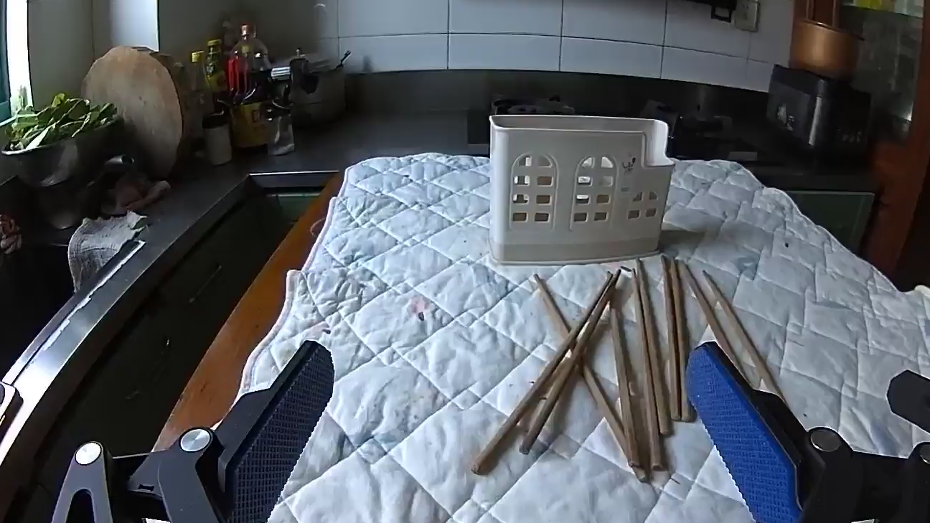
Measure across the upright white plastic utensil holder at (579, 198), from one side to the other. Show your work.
Physical size ~ 15.8 cm
Opposite edges: (581, 115), (581, 262)
Size in pixels = 262 - 115 = 147 px
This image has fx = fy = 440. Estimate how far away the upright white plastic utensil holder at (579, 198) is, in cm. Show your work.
Distance = focal length * physical size / size in pixels = 440 * 15.8 / 147 = 47.3 cm
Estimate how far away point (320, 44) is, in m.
1.153
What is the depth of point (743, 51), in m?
1.265
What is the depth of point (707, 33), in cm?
123.4
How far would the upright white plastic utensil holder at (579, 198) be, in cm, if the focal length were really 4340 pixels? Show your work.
Distance = focal length * physical size / size in pixels = 4340 * 15.8 / 147 = 466.5 cm
